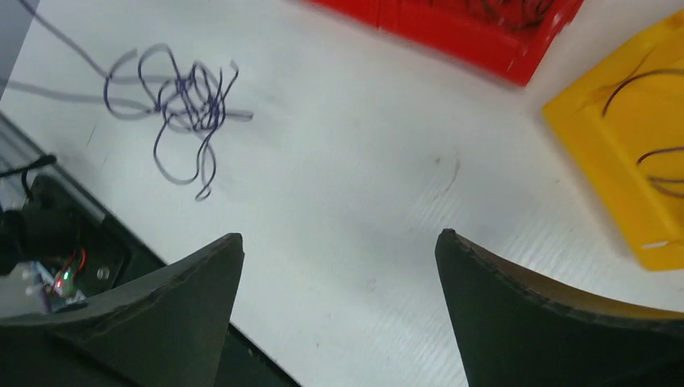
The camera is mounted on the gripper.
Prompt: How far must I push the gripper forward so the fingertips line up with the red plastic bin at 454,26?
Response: 15.8 centimetres

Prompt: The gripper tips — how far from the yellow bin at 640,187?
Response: 18.1 centimetres

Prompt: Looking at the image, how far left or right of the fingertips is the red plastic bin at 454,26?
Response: 8.1 centimetres to the right

